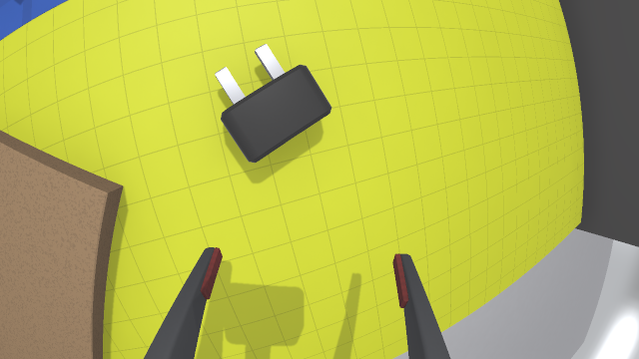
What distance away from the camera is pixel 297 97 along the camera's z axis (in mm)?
122

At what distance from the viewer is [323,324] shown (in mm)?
170

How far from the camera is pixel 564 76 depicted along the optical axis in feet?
0.747

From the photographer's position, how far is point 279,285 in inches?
6.19

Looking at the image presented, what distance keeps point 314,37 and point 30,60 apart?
0.171m

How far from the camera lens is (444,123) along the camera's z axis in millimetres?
177

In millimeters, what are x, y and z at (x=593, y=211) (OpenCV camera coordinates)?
(365, 43, 257)

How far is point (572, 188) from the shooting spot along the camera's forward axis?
25.5cm

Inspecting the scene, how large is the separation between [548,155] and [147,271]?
0.349 m

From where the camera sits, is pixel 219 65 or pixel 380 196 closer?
pixel 219 65

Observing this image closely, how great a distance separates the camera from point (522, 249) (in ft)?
0.752

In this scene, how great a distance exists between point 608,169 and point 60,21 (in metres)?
0.527

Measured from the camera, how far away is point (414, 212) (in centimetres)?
17.8

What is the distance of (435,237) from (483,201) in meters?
0.054

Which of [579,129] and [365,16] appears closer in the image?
[365,16]

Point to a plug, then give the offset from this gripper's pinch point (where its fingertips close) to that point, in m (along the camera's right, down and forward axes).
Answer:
(272, 107), offset (-0.015, -0.062, 0.008)

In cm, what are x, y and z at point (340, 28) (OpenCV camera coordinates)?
(1.2, -8.6, 14.8)
